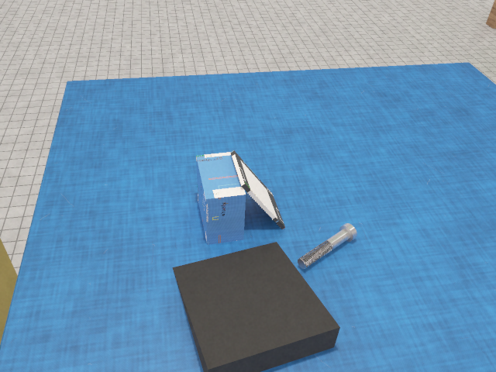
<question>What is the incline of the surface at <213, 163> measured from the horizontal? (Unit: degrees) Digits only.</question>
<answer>0</answer>
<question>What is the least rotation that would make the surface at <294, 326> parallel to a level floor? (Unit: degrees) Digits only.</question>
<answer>14</answer>
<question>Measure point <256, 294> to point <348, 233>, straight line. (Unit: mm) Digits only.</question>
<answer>126</answer>
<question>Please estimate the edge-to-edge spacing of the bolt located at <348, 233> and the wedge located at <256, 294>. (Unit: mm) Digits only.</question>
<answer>6</answer>
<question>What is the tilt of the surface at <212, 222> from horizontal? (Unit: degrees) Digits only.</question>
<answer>90</answer>
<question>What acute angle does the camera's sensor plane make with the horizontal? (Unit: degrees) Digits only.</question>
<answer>49</answer>
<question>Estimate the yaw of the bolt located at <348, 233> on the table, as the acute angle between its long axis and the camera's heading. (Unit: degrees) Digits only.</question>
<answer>48</answer>
